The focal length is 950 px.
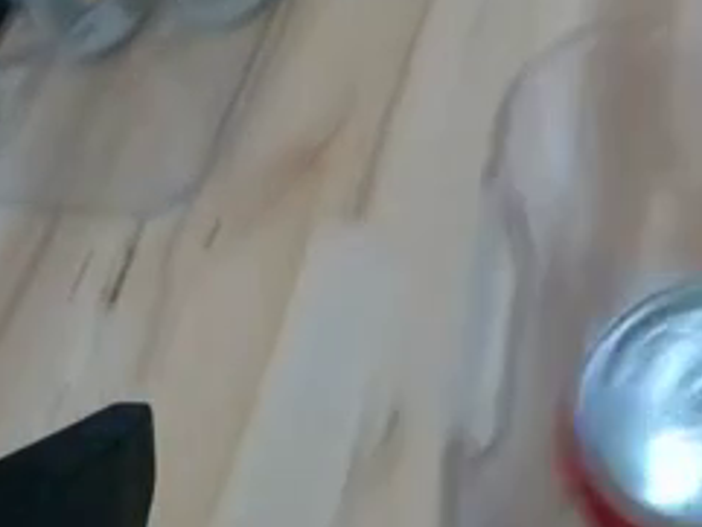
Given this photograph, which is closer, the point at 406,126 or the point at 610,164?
the point at 610,164

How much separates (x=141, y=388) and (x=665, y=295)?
0.780 feet

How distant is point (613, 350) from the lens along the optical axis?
0.19 metres

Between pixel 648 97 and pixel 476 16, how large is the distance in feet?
0.31

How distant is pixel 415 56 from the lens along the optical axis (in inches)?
16.87

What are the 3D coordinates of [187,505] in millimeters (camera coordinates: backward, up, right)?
(-338, -87, -58)

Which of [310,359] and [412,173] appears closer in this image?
[310,359]

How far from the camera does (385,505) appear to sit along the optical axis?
1.042 feet

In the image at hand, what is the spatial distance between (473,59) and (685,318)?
25.3 cm

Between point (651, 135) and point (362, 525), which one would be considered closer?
point (362, 525)

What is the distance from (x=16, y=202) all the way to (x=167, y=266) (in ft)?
0.32

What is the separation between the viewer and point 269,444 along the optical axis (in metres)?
0.34

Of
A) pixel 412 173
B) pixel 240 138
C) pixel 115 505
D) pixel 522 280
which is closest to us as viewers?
pixel 115 505

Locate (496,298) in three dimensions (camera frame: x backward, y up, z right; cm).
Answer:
(-34.9, -1.3, 5.4)

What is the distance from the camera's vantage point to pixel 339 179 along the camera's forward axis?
0.40 metres

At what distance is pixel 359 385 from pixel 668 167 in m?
0.14

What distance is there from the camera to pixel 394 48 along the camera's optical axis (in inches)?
17.11

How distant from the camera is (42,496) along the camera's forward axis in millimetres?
80

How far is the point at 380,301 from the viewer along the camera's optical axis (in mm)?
362

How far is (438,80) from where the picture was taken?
1.367 feet

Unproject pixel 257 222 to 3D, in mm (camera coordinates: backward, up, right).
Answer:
(-401, 17, -39)

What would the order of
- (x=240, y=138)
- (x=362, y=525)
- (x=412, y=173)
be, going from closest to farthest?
(x=362, y=525)
(x=412, y=173)
(x=240, y=138)

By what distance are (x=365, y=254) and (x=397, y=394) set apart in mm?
64
